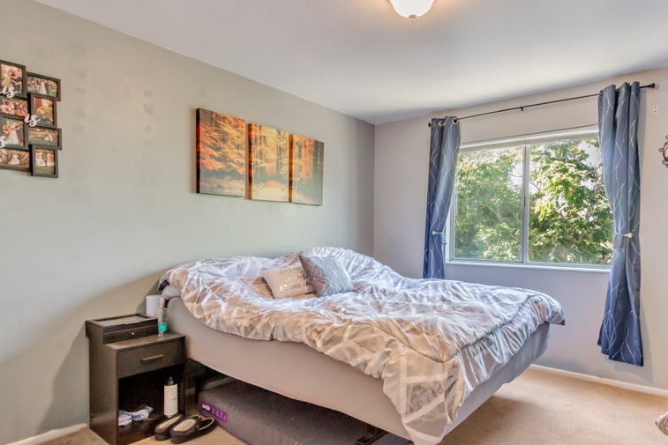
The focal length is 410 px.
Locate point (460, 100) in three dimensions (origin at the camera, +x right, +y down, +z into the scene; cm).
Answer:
(122, -118, 395)

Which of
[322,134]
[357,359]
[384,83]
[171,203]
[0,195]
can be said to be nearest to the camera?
[357,359]

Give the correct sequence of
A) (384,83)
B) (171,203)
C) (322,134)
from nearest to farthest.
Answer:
(171,203) → (384,83) → (322,134)

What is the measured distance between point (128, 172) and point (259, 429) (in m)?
1.80

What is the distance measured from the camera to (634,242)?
316 centimetres

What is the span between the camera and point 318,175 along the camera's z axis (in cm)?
409

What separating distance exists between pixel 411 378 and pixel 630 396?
2.48 m

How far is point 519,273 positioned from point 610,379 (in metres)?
1.09

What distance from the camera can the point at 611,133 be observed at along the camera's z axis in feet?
10.7

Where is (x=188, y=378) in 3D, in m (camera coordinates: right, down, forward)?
(-0.95, 1.03, 2.73)

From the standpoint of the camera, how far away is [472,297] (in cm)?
279

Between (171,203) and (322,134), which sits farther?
(322,134)

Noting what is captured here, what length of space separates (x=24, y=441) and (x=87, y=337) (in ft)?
1.93

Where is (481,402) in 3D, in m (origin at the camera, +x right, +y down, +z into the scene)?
(0.74, 0.90, 2.02)

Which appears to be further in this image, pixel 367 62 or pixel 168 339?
pixel 367 62

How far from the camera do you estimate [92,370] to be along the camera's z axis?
251cm

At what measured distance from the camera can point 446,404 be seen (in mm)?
1610

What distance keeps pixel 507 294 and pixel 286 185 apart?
208 cm

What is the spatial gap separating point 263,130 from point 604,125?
281cm

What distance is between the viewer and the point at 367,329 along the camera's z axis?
1.87 meters

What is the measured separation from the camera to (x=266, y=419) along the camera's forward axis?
226cm

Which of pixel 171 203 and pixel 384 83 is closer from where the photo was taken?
pixel 171 203

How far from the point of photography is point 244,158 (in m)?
3.42
